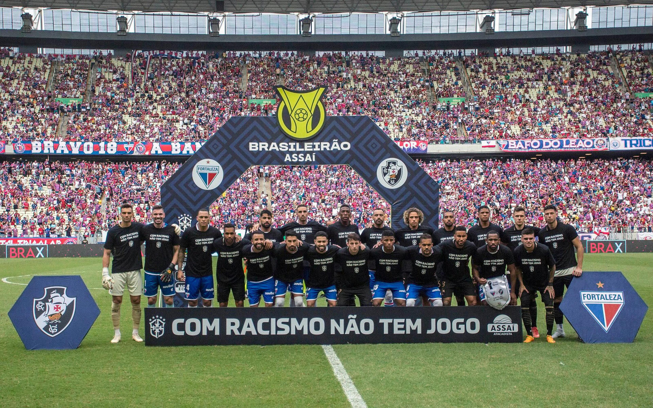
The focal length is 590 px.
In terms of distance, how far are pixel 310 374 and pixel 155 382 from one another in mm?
1789

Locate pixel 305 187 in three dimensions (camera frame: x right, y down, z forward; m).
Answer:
(-1.45, -1.16, 40.53)

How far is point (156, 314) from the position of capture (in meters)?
8.84

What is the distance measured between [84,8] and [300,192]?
2254 cm

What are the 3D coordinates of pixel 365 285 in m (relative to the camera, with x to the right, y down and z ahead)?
(0.65, 1.36, 9.89)

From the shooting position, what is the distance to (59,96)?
4731 cm

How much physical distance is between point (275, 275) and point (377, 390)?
407 centimetres

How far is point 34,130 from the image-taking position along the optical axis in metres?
43.8

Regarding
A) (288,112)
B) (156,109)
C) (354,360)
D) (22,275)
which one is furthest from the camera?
(156,109)

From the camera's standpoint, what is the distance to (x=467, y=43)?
51.4 meters

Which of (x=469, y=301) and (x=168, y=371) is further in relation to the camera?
(x=469, y=301)

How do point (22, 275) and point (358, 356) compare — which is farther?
point (22, 275)

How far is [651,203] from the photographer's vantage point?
129 ft

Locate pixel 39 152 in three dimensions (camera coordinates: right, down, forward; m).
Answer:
(-20.00, -3.58, 41.41)

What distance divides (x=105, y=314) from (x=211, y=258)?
3742 millimetres

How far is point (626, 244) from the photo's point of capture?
32.8m

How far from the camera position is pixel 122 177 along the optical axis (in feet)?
136

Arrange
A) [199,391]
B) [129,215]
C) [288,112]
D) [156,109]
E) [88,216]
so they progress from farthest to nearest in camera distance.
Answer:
[156,109] > [88,216] > [288,112] > [129,215] > [199,391]

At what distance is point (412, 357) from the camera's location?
803 centimetres

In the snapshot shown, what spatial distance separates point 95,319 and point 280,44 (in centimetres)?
4490

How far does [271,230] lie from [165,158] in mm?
35377

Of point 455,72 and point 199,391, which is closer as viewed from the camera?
point 199,391

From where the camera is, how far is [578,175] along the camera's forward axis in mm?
42250
